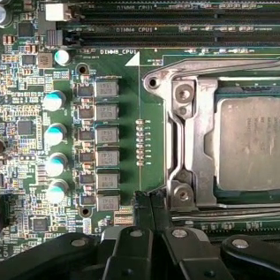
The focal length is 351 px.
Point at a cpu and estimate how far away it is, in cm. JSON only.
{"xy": [262, 142], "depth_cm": 15.8}
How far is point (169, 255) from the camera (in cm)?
10.1
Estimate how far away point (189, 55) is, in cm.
16.2
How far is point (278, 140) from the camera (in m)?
0.159
